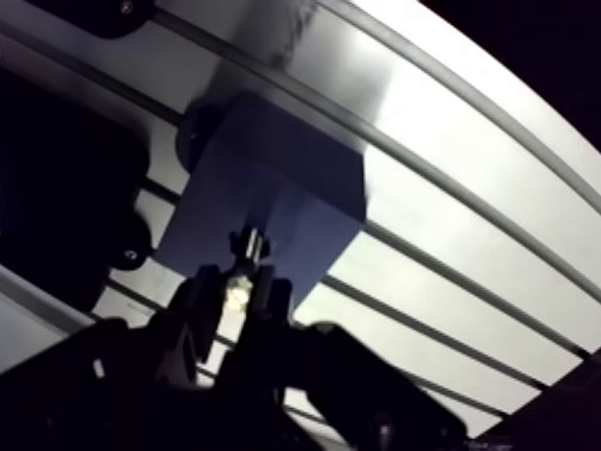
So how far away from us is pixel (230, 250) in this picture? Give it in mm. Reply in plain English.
The estimated depth of pixel (230, 250) from the camera is 206 mm.
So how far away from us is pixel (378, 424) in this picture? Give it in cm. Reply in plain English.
The camera is separated from pixel (378, 424) by 9.5 cm.
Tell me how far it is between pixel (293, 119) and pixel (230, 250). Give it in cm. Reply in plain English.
Taking depth into account, pixel (293, 119) and pixel (230, 250) are 7.8 cm apart.
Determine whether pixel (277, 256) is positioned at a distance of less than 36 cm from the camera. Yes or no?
Yes
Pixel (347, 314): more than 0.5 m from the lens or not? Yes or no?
No
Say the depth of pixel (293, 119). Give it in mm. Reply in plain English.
Relative to the camera, pixel (293, 119) sits at a depth of 236 mm.
